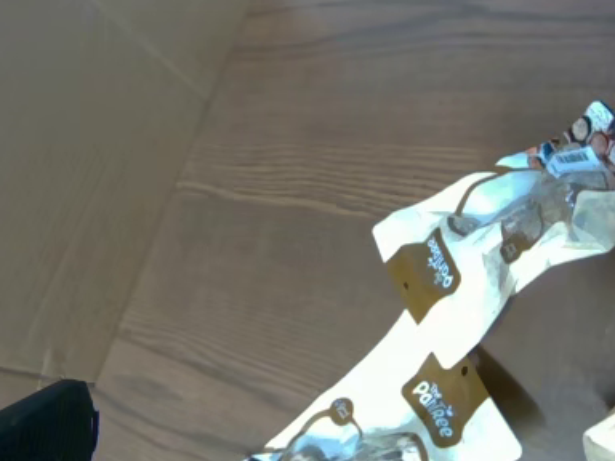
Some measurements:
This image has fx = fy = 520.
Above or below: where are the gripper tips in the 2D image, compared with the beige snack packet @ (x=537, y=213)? below
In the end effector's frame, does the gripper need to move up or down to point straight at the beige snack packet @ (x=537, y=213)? down
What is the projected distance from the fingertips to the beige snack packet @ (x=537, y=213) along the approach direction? 29.8 cm
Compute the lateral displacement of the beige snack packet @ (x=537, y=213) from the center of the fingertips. 15.3 cm to the right
